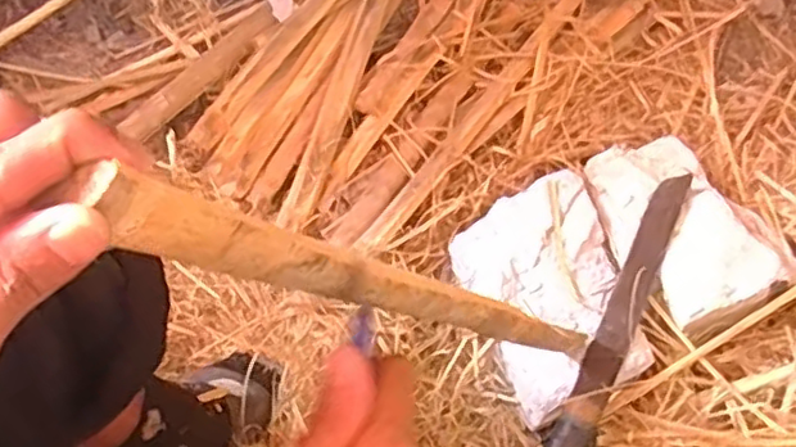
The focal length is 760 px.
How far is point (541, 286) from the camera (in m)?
0.667
